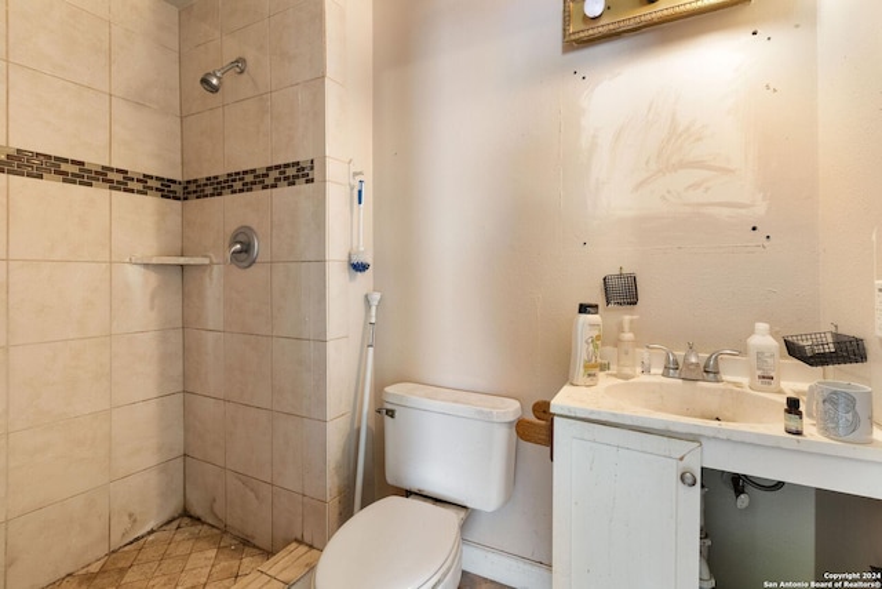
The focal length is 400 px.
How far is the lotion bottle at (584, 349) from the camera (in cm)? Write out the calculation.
Edges: (591, 303), (583, 386)
Actual span ≈ 23.9 cm
Apparent span = √((591 − 583)² + (386 − 303)²) = 83 px
Distance from the camera = focal length × actual span ÷ apparent span = 400 × 23.9 ÷ 83 = 115.2 cm
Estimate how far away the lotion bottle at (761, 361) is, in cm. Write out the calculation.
Edges: (762, 322), (764, 392)
Actual span ≈ 17.9 cm
Apparent span = √((764 − 762)² + (392 − 322)²) = 70 px
Distance from the camera = focal length × actual span ÷ apparent span = 400 × 17.9 ÷ 70 = 102.3 cm
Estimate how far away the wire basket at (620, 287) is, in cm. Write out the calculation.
Edges: (602, 289), (638, 289)
Actual span ≈ 11.0 cm
Apparent span = 638 − 602 = 36 px
Distance from the camera = focal length × actual span ÷ apparent span = 400 × 11.0 ÷ 36 = 122.2 cm
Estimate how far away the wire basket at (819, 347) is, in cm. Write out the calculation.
Edges: (786, 351), (865, 344)
Actual span ≈ 18.2 cm
Apparent span = √((865 − 786)² + (351 − 344)²) = 79 px
Distance from the camera = focal length × actual span ÷ apparent span = 400 × 18.2 ÷ 79 = 92.2 cm
